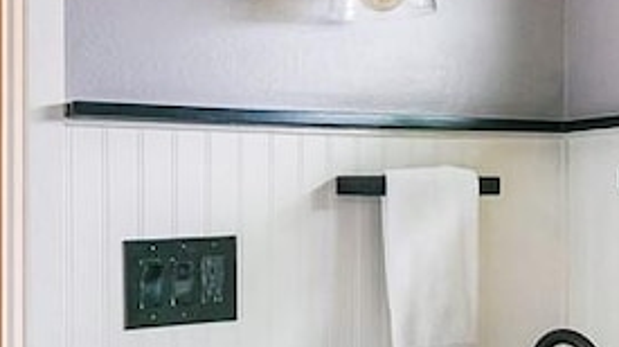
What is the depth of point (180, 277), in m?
1.609
